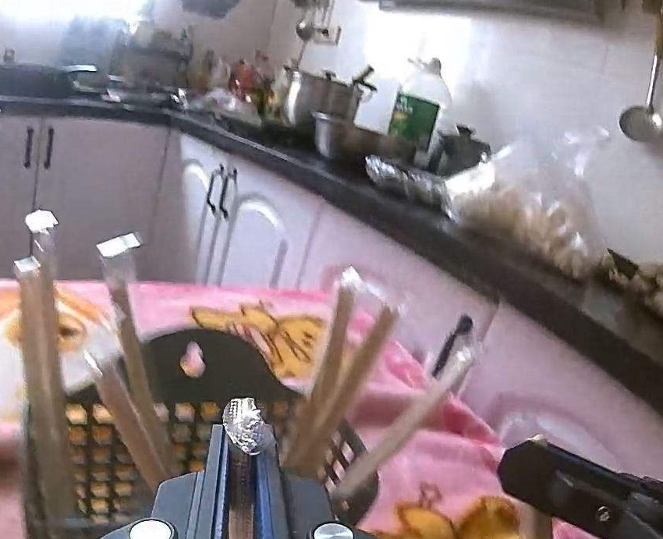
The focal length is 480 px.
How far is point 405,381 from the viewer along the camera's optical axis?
0.60 metres

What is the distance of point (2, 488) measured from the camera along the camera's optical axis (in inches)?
9.86

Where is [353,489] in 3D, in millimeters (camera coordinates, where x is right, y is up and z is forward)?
(15, -114, 234)

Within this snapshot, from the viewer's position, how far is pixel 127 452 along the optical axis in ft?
0.78

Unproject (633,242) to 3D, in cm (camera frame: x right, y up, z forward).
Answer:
(67.4, 7.8, 91.4)

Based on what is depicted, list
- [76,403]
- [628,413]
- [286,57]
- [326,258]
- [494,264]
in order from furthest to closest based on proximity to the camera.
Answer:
[286,57] → [326,258] → [494,264] → [628,413] → [76,403]

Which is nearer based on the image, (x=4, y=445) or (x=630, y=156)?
(x=4, y=445)

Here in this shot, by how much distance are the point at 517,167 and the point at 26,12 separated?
1.83 m

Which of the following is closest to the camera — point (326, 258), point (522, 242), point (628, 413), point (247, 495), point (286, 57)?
point (247, 495)

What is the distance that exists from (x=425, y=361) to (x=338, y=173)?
0.37m

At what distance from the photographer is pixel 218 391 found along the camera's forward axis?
0.823 feet

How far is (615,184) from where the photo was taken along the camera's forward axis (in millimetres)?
945

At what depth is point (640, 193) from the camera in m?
0.90

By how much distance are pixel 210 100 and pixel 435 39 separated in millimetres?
818

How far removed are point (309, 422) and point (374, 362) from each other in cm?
5.3

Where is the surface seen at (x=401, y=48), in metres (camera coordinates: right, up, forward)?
(0.254, 0.726, 1.466)

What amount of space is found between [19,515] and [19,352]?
20.5 centimetres

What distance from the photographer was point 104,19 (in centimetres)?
161.1

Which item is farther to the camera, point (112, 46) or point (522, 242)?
point (112, 46)

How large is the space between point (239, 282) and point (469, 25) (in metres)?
1.00

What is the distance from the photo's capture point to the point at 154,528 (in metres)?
0.07

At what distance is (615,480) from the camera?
0.12 meters

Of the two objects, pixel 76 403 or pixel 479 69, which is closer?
pixel 76 403
